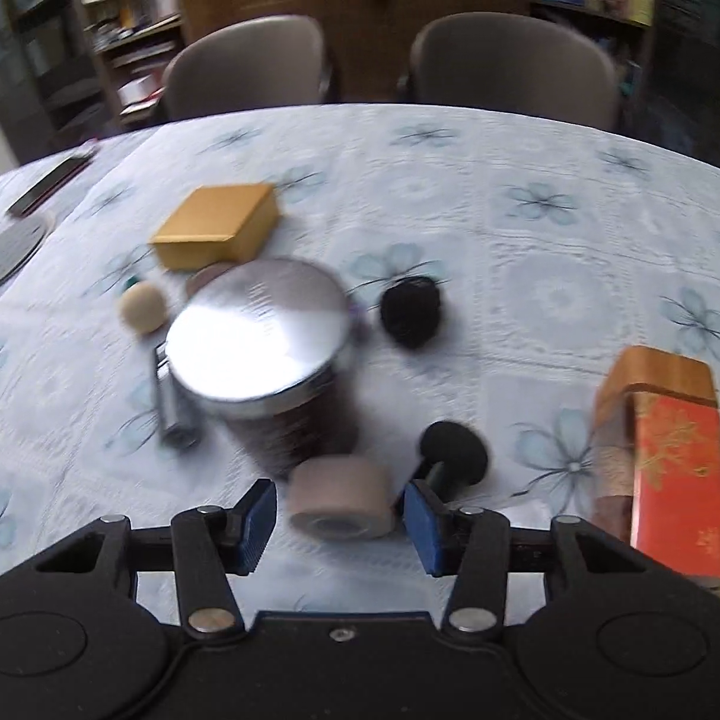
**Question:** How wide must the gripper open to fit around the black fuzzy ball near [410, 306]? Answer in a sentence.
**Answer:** I'd put it at 38mm.

